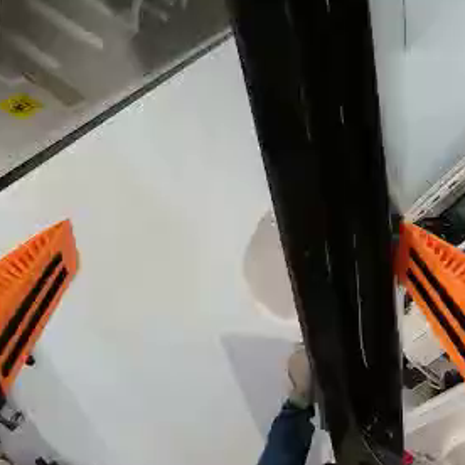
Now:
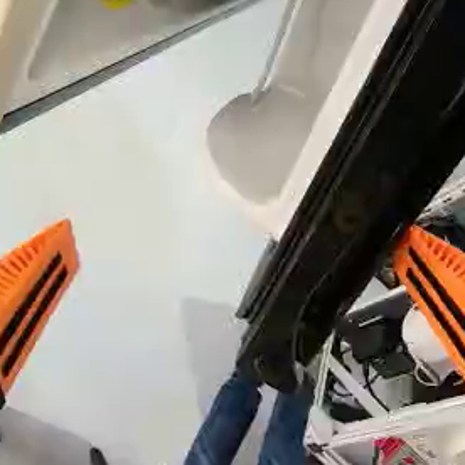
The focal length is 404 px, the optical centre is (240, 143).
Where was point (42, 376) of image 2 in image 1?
[113, 435]
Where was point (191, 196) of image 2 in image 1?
[205, 236]
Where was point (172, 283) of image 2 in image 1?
[209, 324]
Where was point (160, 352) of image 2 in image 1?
[215, 395]
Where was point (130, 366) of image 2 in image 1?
[190, 413]
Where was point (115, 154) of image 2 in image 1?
[130, 209]
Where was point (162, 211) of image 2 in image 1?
[183, 255]
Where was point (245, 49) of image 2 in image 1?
[218, 94]
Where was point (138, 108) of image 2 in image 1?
[141, 164]
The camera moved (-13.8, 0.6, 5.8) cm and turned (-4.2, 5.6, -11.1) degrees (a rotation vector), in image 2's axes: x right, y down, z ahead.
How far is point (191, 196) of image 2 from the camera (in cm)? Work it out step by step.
Same point in image 1: (205, 236)
Lens distortion: small
Corrected for the turn = (205, 236) rotated by (4.2, -5.6, 11.1) degrees = (151, 194)
Shift in x = 151 - 191 = -40 px
Pixels from centre = 151 - 240 = -89 px
Depth = (focal length * move right - pixels from centre * move ahead) / shift = (404 * (-13.8) - (-89) * 5.8) / (-40) = (-5575.2 - (-516.2)) / (-40) = -5059 / (-40) = 126.5 cm
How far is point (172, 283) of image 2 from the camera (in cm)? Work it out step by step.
Same point in image 1: (209, 324)
Lens distortion: small
Corrected for the turn = (209, 324) rotated by (4.2, -5.6, 11.1) degrees = (139, 279)
Shift in x = 139 - 172 = -33 px
Pixels from centre = 139 - 240 = -101 px
Depth = (focal length * move right - pixels from centre * move ahead) / shift = (404 * (-13.8) - (-101) * 5.8) / (-33) = (-5575.2 - (-585.8)) / (-33) = -4989.4 / (-33) = 151.2 cm
